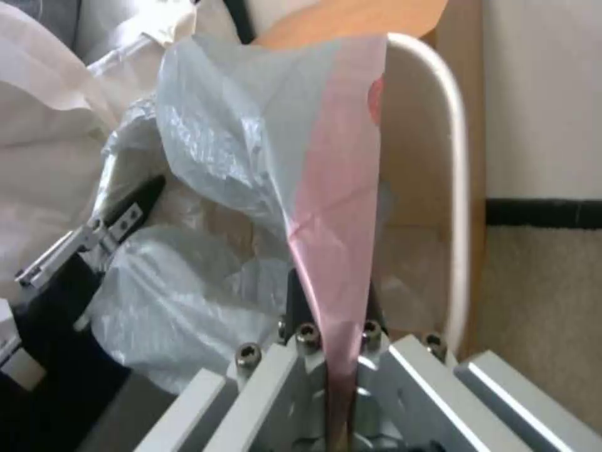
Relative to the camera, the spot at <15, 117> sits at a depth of 32 cm.
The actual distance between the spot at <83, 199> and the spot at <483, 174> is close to 70 cm.
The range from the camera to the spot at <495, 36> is 52 cm.
